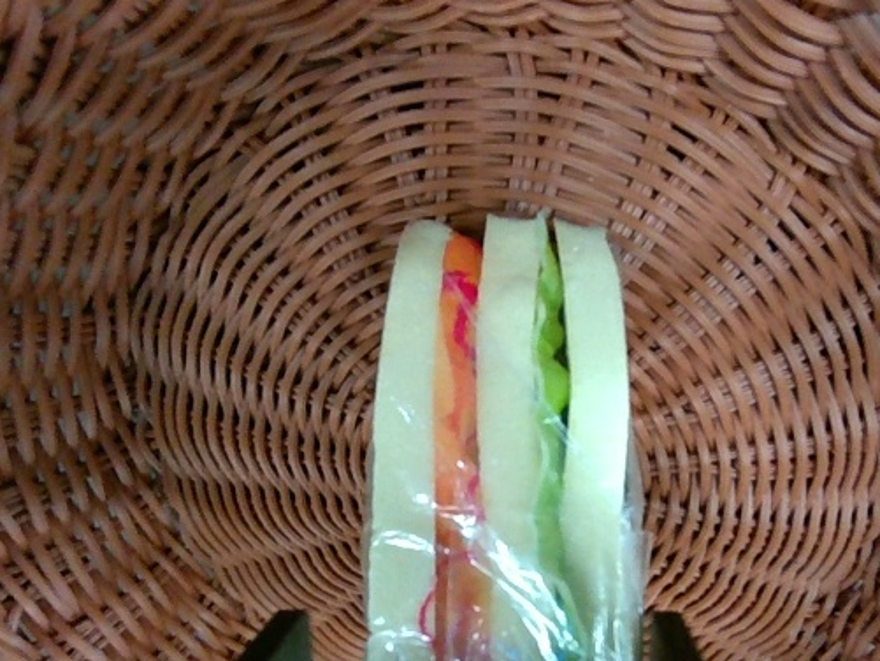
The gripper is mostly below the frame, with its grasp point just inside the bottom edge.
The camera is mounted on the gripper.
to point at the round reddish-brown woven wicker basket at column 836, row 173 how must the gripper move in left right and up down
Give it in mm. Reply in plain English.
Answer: You point straight at the round reddish-brown woven wicker basket after moving 78 millimetres to the right and 106 millimetres up.
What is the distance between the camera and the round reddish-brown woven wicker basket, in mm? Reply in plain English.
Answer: The camera is separated from the round reddish-brown woven wicker basket by 148 millimetres.
